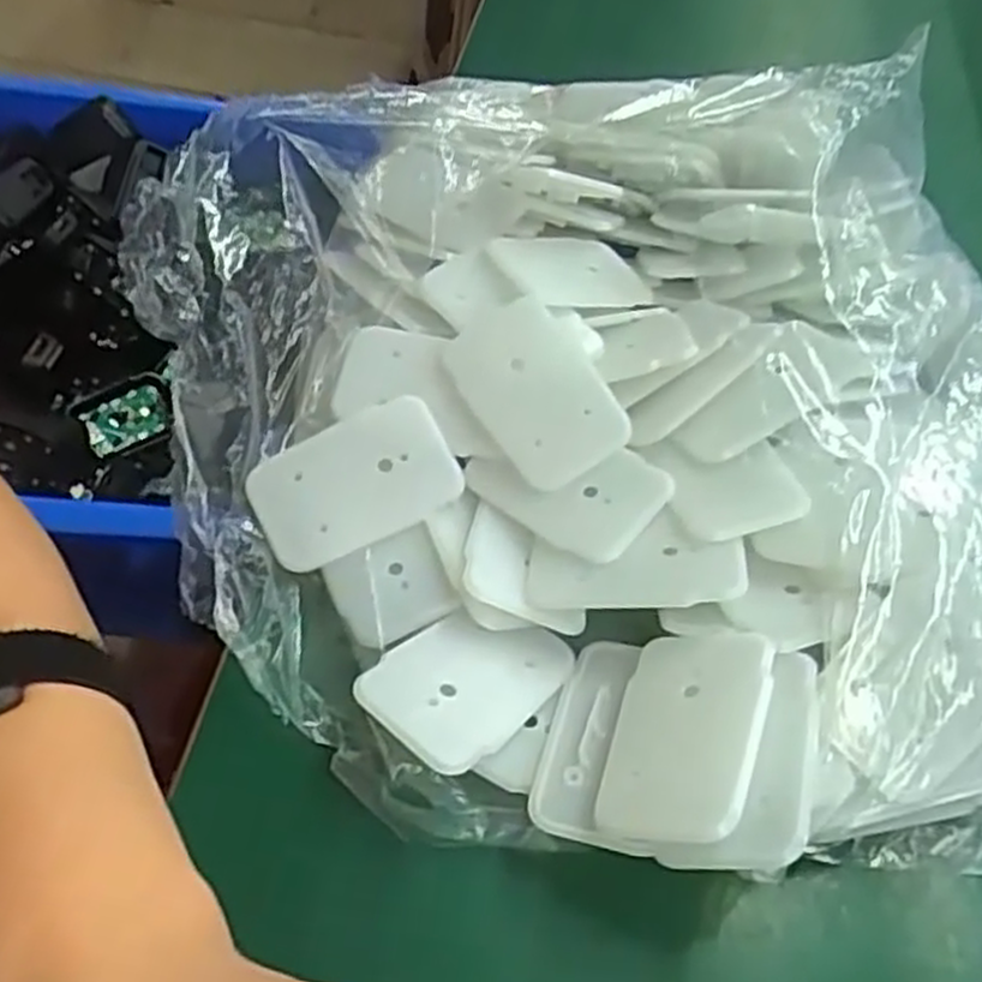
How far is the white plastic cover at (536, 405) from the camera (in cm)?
32.5
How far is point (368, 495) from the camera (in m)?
0.32
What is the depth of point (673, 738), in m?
0.26
